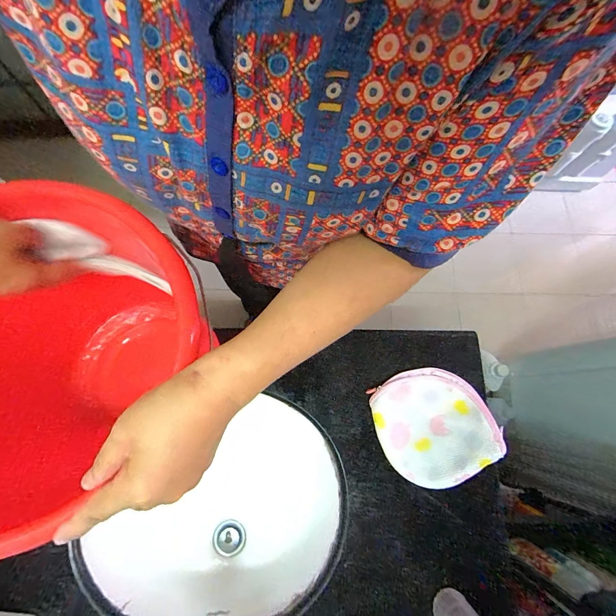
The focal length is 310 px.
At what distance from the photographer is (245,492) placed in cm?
62.0

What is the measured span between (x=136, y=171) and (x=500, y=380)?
3.834ft

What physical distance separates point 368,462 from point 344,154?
47.9cm

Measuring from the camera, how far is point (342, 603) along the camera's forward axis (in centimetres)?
46.0

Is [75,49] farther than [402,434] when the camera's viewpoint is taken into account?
No

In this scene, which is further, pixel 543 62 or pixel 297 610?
pixel 297 610

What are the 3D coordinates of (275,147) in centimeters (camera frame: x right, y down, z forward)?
(-2.1, -10.4, 20.1)

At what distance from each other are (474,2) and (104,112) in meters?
0.201

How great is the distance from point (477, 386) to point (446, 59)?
50.5 cm

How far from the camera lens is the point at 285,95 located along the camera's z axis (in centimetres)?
16.8

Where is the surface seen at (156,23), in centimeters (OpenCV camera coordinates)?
(-7.6, -14.3, 15.7)

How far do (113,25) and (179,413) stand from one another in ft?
0.733

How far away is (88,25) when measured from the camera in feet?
0.513

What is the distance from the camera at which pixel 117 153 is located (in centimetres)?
21.1

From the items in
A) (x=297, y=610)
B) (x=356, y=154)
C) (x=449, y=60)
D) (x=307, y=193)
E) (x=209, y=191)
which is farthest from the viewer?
(x=297, y=610)

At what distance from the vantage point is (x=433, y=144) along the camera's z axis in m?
0.199

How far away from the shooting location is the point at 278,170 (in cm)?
21.4

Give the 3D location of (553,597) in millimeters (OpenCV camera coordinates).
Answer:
(369, 434, 468)

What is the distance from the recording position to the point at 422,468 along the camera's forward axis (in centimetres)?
49.3

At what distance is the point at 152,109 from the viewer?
0.606 feet

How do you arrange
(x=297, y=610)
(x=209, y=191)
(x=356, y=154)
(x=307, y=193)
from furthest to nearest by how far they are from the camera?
(x=297, y=610) → (x=209, y=191) → (x=307, y=193) → (x=356, y=154)

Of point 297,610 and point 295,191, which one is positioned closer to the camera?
point 295,191

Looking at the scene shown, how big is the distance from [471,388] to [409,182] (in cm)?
42.3
